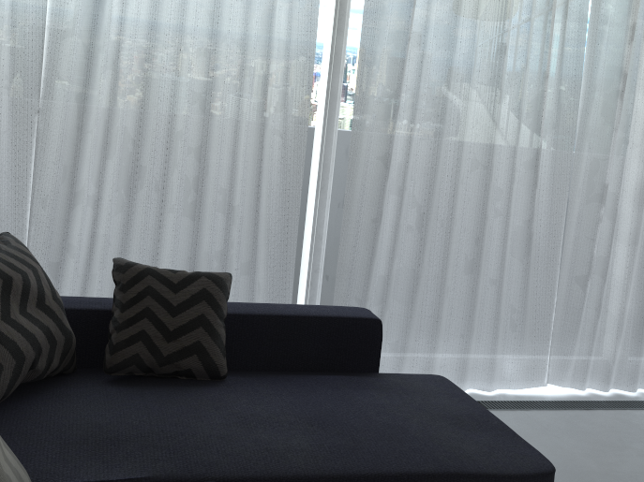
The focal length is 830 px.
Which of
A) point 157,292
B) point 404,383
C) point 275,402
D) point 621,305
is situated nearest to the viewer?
point 275,402

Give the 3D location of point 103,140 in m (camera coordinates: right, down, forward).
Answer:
(-0.88, -0.41, 3.33)

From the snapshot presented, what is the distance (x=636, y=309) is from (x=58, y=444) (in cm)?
299

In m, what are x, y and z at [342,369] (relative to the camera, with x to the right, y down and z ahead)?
(0.08, 0.47, 3.09)

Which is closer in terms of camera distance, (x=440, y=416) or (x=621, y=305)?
(x=440, y=416)

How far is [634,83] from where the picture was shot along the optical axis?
3.92 m

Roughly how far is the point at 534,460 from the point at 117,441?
119cm

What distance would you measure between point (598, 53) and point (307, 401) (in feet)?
7.41

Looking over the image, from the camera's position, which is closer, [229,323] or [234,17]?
[229,323]

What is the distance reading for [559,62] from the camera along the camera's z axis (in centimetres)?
378

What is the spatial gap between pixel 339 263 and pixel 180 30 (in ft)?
3.97

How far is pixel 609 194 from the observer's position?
4.01m

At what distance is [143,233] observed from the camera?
11.4 ft

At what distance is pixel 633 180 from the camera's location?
13.2ft

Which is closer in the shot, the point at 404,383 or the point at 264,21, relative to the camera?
the point at 404,383

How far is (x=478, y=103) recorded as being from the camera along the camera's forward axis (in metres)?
3.75

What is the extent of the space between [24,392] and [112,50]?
1.45 meters

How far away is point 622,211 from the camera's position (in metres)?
4.07

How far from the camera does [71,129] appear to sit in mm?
3290

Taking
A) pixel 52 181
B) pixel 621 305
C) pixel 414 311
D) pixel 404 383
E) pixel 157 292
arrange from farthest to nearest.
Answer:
1. pixel 621 305
2. pixel 414 311
3. pixel 52 181
4. pixel 404 383
5. pixel 157 292

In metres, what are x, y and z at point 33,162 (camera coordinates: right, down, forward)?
(-1.15, -0.31, 3.27)

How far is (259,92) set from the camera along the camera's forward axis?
3.46m

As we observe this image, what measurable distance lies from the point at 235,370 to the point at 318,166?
1105mm
